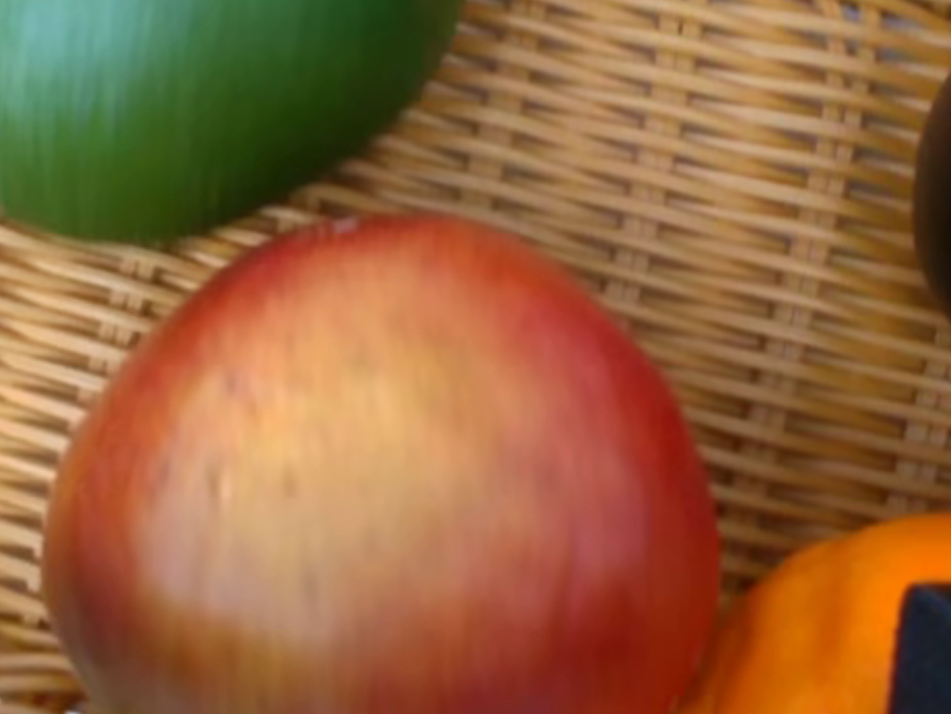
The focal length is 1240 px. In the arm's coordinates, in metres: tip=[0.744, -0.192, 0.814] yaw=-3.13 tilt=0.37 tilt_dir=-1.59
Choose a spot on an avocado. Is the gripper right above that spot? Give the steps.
Avocado: at (159, 13)
Going straight down, the gripper lands at: (430, 648)
Gap right in the picture: about -0.030 m
Gap up in the picture: about 0.070 m
Picture right, in the arm's axes = (cos(yaw), sin(yaw)) = (cos(-3.13), sin(-3.13)) = (-1.000, -0.012)
Picture up, in the arm's axes = (-sin(yaw), cos(yaw)) = (0.012, -1.000)
Move = gap right * picture right + gap up * picture up = -0.030 * (-1.000, -0.012) + 0.070 * (0.012, -1.000) = (0.031, -0.070) m
Goal = tip + move = (0.744, -0.192) + (0.031, -0.070) = (0.775, -0.262) m
Distance to move = sqrt(0.031^2 + (-0.070)^2) = 0.077 m
Lined up (within 0.02 m)? 0.077 >= 0.02, so no
